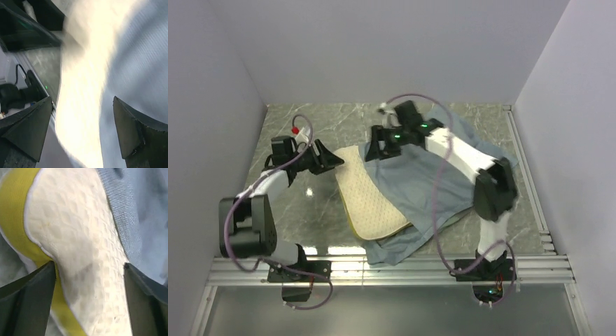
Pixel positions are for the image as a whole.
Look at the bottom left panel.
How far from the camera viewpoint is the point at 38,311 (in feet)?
0.366

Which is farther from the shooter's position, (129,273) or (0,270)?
(0,270)

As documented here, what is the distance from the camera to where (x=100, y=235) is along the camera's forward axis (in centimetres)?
17.9

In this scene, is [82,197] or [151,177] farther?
[151,177]

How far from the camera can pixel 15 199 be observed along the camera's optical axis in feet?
0.417

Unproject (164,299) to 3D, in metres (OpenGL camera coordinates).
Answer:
(0.034, -0.020, -0.074)

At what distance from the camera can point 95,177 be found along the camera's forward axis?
0.175m

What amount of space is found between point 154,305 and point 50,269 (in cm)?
8.4

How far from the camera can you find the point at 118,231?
0.680 feet

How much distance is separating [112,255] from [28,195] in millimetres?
108

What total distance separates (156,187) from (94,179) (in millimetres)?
219

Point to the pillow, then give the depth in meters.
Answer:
[75,234], 0.155 meters

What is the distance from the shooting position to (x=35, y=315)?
0.106 meters

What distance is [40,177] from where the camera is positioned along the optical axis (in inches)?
5.19

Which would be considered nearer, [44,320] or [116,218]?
[44,320]

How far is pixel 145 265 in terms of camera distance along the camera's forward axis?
0.328m

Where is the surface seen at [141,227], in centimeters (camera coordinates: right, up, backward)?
(10.4, 4.3, -31.4)

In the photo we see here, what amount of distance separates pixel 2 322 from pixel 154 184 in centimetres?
34.9

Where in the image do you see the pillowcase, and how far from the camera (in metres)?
(143, 193), 0.303 metres
